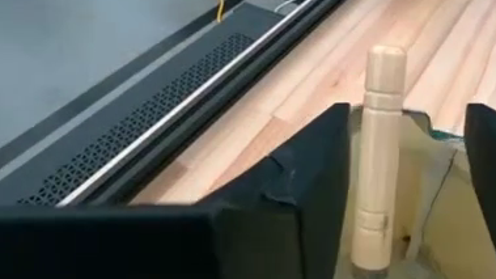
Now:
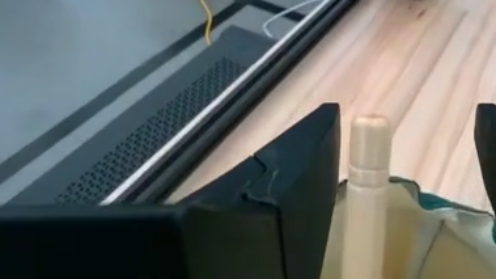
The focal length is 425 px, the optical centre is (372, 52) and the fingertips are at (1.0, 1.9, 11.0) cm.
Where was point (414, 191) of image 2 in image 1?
[425, 126]
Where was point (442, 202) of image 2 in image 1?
[454, 136]
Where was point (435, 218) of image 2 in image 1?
[445, 152]
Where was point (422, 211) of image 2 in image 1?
[432, 144]
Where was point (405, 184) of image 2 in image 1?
[417, 116]
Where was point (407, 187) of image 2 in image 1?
[419, 122]
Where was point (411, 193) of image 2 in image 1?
[423, 127]
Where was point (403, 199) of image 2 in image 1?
[415, 132]
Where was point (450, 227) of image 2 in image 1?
[459, 165]
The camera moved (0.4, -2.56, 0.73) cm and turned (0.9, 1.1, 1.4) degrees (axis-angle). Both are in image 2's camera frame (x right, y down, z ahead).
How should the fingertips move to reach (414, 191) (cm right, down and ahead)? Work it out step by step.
In image 1: (425, 126)
Lens distortion: small
With the camera's turn undone = (425, 126) rotated by (-0.9, -1.1, -1.4) degrees = (419, 132)
Parallax in y = 132 - 191 = -59 px
Pixels from centre = 132 - 52 = 80 px
Depth = (focal length * move down - pixels from centre * move ahead) / parallax = (425 * (-2.56) - 80 * 0.73) / (-59) = (-1088 - 58.4) / (-59) = -1146.4 / (-59) = 19.4 cm
Right of the camera = (x - centre x) * depth / focal length = (414 - 372) * 19.4 / 425 = 1.9 cm
Down from the camera = (y - centre y) * depth / focal length = (191 - 52) * 19.4 / 425 = 6.3 cm
From the fingertips = (right, down, depth) - fingertips = (1.9, 6.3, 19.4) - (1.0, 1.9, 11.0) = (0.9, 4.4, 8.4) cm
Would closing now pinch that exact spot? no
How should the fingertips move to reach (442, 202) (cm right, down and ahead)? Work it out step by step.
In image 1: (454, 136)
Lens distortion: small
With the camera's turn undone = (454, 136) rotated by (-0.9, -1.1, -1.4) degrees = (448, 141)
Parallax in y = 141 - 202 = -61 px
Pixels from centre = 141 - 52 = 89 px
Depth = (focal length * move down - pixels from centre * move ahead) / parallax = (425 * (-2.56) - 89 * 0.73) / (-61) = (-1088 - 64.97) / (-61) = -1152.97 / (-61) = 18.9 cm
Right of the camera = (x - centre x) * depth / focal length = (442 - 372) * 18.9 / 425 = 3.1 cm
Down from the camera = (y - centre y) * depth / focal length = (202 - 52) * 18.9 / 425 = 6.7 cm
From the fingertips = (right, down, depth) - fingertips = (3.1, 6.7, 18.9) - (1.0, 1.9, 11.0) = (2.1, 4.8, 7.9) cm
Would closing now pinch that exact spot? no
